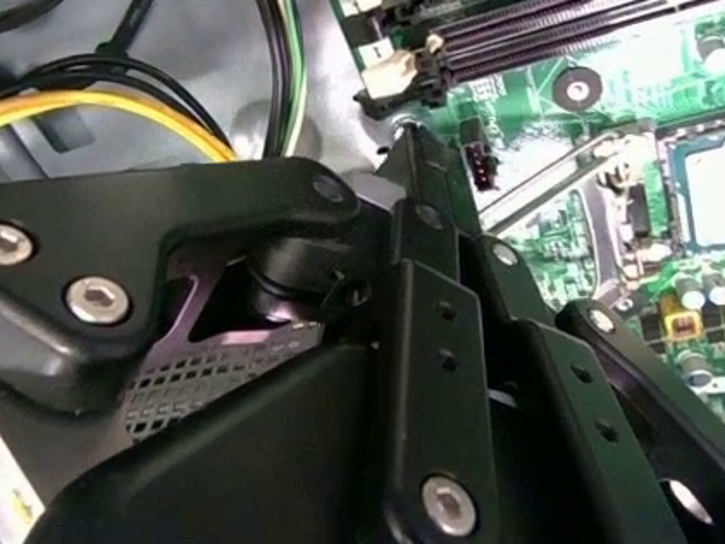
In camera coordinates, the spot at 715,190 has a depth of 17 cm.
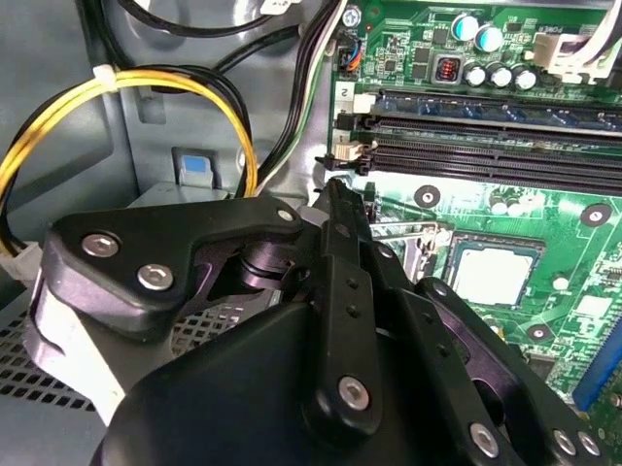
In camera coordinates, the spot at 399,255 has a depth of 20 cm.
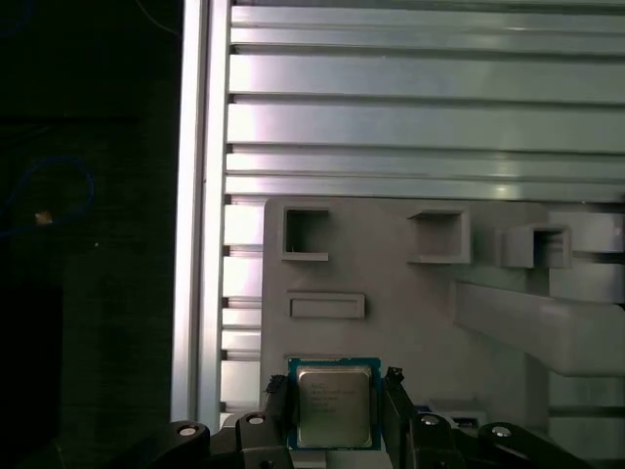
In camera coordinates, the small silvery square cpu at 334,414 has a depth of 15 cm.
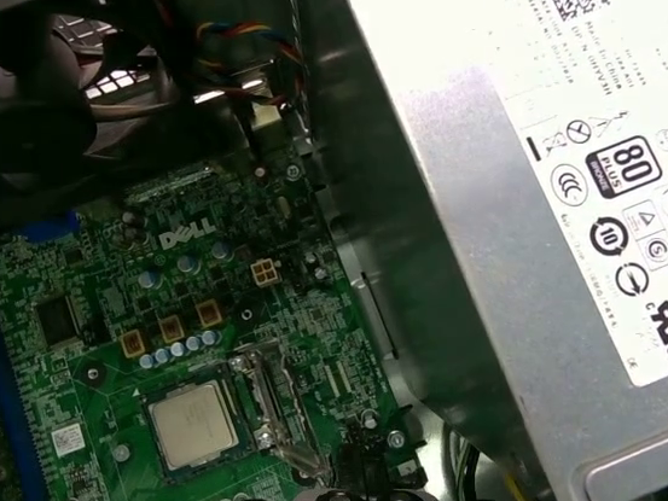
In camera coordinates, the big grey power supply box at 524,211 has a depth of 8 cm.
